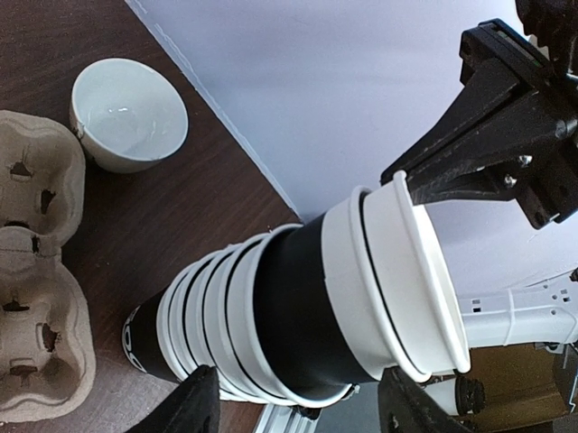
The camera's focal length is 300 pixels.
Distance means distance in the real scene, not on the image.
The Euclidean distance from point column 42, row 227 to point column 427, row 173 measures 0.271m.
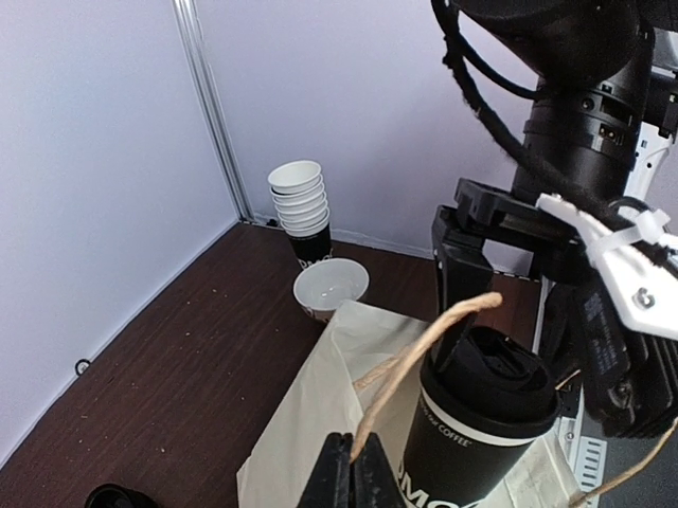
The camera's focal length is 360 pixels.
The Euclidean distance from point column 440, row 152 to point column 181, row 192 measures 0.556m.
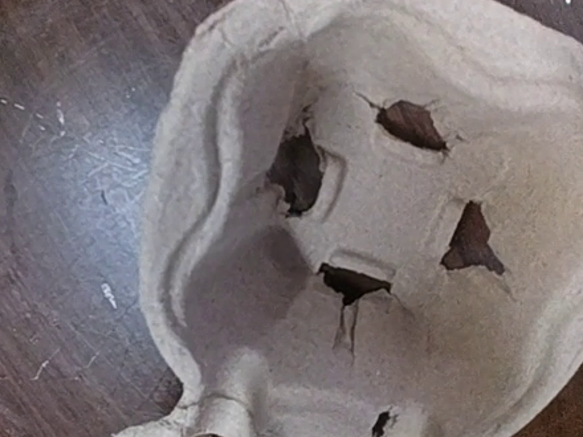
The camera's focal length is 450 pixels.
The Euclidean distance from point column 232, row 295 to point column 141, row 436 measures 0.046m.
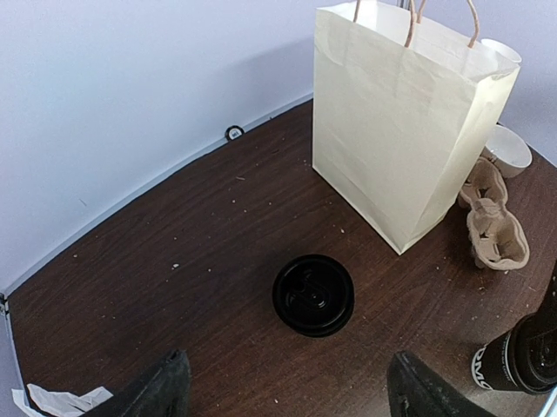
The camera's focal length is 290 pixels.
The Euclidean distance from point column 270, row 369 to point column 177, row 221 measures 0.272m.
